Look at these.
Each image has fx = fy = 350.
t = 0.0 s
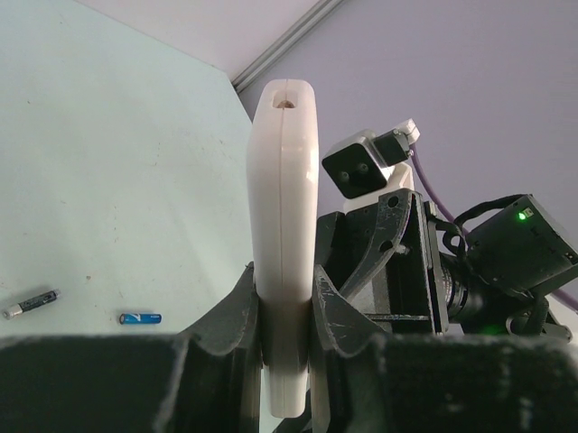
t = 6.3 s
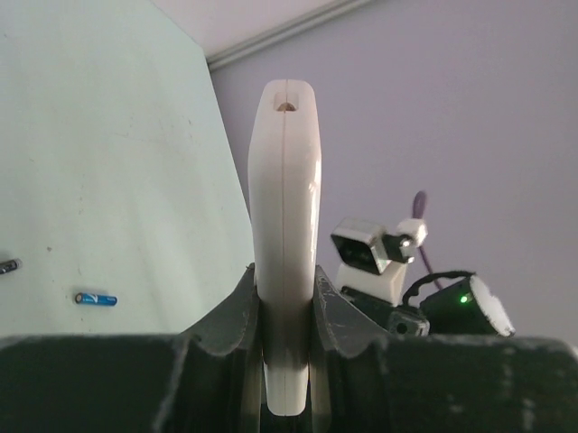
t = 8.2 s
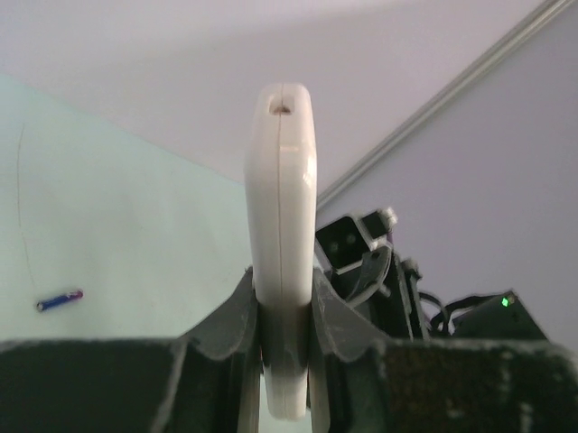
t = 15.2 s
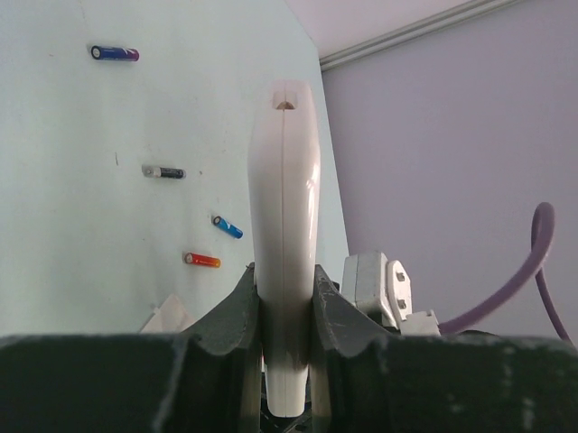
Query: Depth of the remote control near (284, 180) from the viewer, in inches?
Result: 3.4 inches
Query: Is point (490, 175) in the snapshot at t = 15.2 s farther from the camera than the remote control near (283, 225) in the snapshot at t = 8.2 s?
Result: yes
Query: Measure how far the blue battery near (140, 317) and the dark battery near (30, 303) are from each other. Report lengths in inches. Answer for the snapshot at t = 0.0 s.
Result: 4.0 inches
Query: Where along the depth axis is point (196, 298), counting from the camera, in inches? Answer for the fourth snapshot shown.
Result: 13.1 inches
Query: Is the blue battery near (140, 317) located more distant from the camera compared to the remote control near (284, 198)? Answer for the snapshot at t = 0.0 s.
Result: yes
